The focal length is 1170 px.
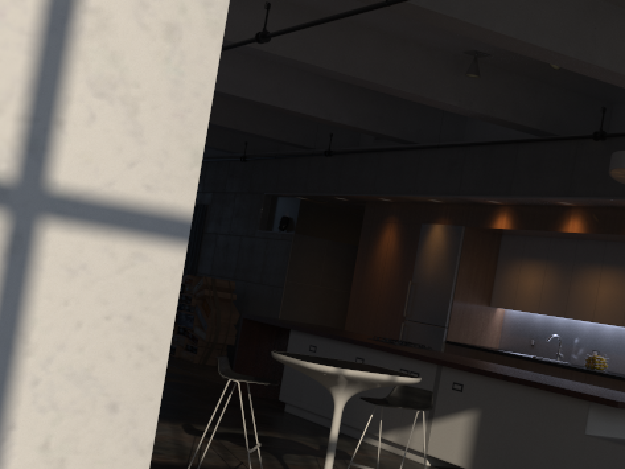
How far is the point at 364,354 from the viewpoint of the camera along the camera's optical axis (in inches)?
451

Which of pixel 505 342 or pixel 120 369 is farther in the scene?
pixel 505 342

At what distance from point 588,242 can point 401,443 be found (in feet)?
12.0

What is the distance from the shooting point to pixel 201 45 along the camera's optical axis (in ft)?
4.91

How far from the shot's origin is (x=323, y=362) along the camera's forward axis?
7013mm

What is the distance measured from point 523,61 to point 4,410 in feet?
35.2

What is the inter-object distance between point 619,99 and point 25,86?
11837 mm

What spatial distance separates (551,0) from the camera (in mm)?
8866

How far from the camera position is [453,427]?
988 cm

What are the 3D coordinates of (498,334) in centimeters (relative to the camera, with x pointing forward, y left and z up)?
(1432, -231, -124)

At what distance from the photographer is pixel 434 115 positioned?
15.2m

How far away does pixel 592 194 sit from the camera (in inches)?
445

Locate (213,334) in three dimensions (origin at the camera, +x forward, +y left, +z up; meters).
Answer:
(17.45, 1.46, -1.49)

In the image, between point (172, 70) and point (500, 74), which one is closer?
point (172, 70)

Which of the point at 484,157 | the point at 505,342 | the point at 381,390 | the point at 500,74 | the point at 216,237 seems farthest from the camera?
the point at 216,237

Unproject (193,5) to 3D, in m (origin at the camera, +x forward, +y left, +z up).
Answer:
(1.49, 0.15, 0.28)

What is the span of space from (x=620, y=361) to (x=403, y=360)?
293 centimetres

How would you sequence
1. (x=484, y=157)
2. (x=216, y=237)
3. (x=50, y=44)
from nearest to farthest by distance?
(x=50, y=44) → (x=484, y=157) → (x=216, y=237)

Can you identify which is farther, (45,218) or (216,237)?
(216,237)

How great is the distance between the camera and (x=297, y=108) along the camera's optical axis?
14373 millimetres

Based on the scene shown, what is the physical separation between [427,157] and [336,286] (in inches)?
150

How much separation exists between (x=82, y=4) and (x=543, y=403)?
7.88 metres

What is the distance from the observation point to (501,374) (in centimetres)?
922
